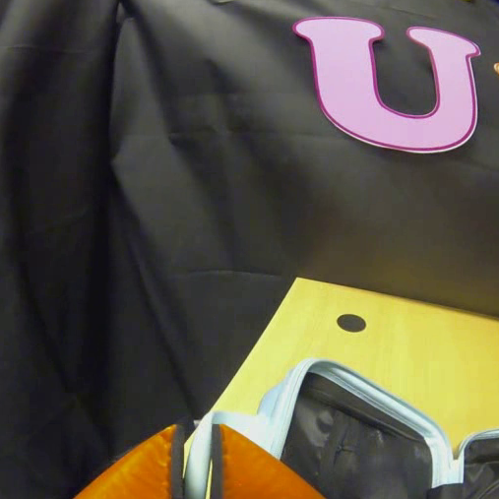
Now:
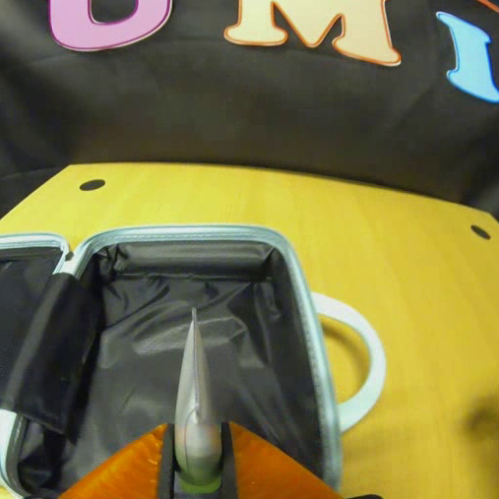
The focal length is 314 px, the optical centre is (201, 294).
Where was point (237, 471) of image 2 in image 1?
on the gripper
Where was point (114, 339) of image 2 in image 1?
out of view
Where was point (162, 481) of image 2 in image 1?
on the gripper
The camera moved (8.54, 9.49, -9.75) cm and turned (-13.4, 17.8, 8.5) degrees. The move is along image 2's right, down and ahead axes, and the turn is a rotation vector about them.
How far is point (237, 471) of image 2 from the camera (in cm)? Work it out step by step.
Same point in image 1: it moves with the camera, so can't triangulate
Estimated depth ≈ 9.4 cm
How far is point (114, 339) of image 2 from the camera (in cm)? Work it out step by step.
Same point in image 1: out of view, so can't triangulate
Estimated depth ≈ 30.8 cm
